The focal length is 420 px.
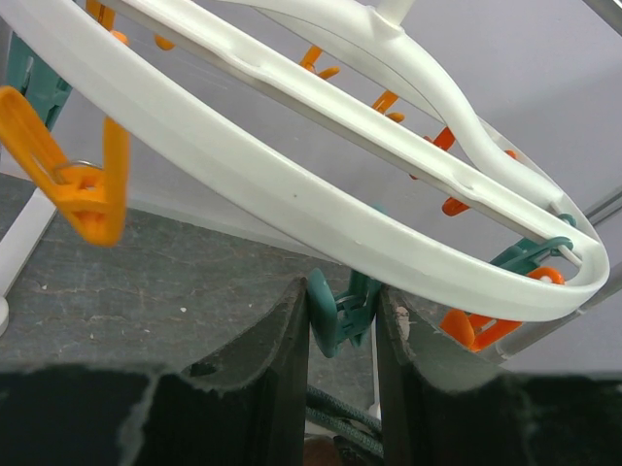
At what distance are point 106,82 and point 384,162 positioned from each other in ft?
1.94

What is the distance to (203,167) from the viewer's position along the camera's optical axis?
94 mm

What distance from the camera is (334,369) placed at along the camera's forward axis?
2.111 ft

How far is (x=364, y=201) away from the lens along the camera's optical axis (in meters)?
0.72

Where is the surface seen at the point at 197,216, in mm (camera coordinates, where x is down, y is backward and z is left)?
(-26, -688, 178)

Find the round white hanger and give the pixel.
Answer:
(253, 175)

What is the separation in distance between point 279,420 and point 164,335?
517 mm

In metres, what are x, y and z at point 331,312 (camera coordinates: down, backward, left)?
(0.025, -0.135, -0.007)

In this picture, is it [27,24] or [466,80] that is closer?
[27,24]

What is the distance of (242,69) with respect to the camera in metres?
0.16

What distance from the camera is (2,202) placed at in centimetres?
55.3

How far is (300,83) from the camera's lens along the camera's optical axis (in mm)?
162

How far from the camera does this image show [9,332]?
47.1 cm

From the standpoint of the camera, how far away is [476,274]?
0.366 feet

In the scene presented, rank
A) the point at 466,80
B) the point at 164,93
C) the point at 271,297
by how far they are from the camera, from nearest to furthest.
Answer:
the point at 164,93
the point at 466,80
the point at 271,297

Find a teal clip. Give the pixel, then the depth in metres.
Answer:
(323,313), 0.135 metres

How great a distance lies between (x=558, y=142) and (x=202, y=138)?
2.333 feet

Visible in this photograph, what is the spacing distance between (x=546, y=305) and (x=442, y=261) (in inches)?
2.15

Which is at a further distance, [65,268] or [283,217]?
[65,268]
